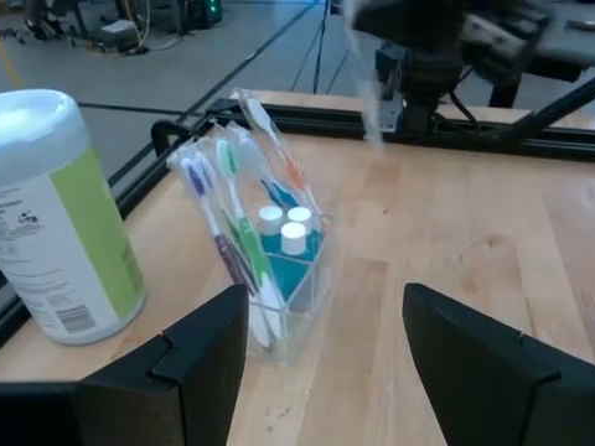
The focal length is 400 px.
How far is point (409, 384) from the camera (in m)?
0.337
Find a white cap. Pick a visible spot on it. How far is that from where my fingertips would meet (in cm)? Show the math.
Where the fingertips would meet: pixel (324, 297), depth ≈ 11.0 cm
White cap: pixel (293, 229), depth ≈ 35.2 cm
Forward = object depth - fingertip depth = 35.2 - 11.0 = 24.2 cm
Right of the fingertips ≈ -0.5 cm
Down from the fingertips ≈ -1.7 cm
Distance = √(forward² + right² + down²) = √(24.2² + (-0.5)² + (-1.7)²) = 24.3 cm
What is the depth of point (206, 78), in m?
3.374
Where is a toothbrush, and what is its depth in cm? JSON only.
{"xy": [272, 299], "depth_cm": 32.5}
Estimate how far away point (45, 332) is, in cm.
37.7
